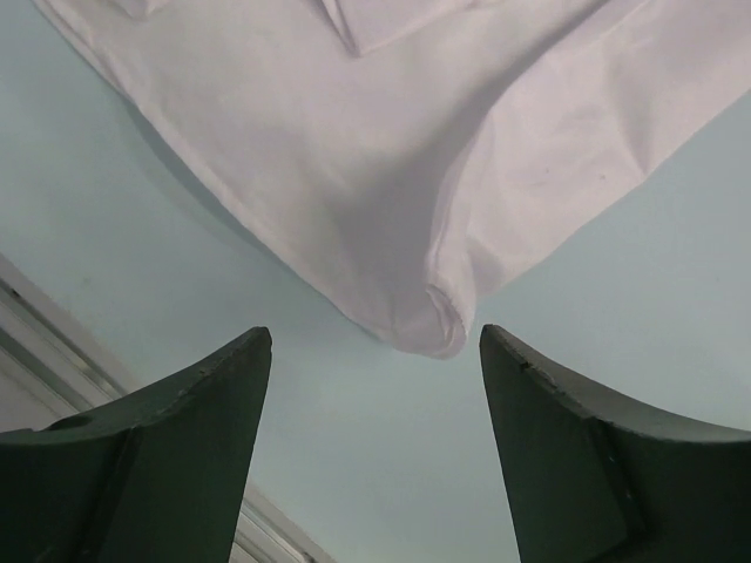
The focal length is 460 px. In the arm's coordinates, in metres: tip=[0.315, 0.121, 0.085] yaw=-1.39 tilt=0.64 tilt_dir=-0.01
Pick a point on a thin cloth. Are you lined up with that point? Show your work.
Thin cloth: pixel (413, 173)
Spot straight below the gripper: (354, 285)
Offset right in the image ~ 0.027 m
Offset up in the image ~ 0.052 m
Image right, in the arm's axes = (cos(yaw), sin(yaw)) = (cos(-1.39), sin(-1.39)) = (0.180, -0.984)
Image up, in the arm's axes = (-sin(yaw), cos(yaw)) = (0.984, 0.180)
Move = offset right * image right + offset up * image up = 0.027 * (0.180, -0.984) + 0.052 * (0.984, 0.180) = (0.056, -0.017) m
Goal = tip + move = (0.315, 0.121) + (0.056, -0.017) = (0.371, 0.104) m
Length of the move = sqrt(0.056**2 + (-0.017)**2) = 0.059 m
Lined up (within 0.02 m)? 0.059 >= 0.02, so no
